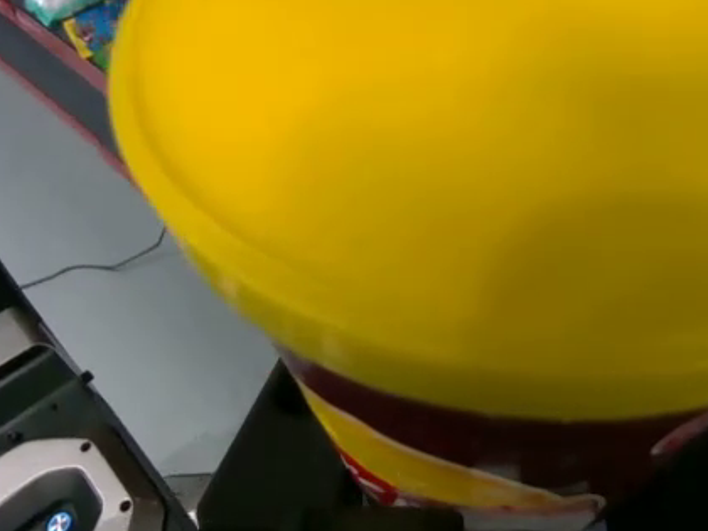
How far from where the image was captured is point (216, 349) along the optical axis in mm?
1373

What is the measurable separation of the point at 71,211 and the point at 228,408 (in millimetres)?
830

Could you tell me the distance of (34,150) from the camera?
1875mm

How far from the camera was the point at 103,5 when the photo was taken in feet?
4.235

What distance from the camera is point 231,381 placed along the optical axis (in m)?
1.319

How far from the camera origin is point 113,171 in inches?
69.06

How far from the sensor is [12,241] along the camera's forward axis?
66.77 inches

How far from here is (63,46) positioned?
1270mm

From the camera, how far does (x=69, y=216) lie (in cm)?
170.5

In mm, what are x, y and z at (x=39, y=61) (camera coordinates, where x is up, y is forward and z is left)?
(651, 1921, 992)

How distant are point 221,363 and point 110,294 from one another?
1.313ft

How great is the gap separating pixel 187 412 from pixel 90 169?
88.4cm

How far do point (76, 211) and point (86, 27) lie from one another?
63.4cm

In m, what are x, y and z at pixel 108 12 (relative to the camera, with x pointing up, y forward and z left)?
(0.535, 1.255, 0.512)

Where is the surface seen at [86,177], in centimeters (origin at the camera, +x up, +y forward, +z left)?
(26.0, 177.1, 78.5)

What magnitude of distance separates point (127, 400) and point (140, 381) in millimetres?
49

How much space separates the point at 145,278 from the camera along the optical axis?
5.029ft
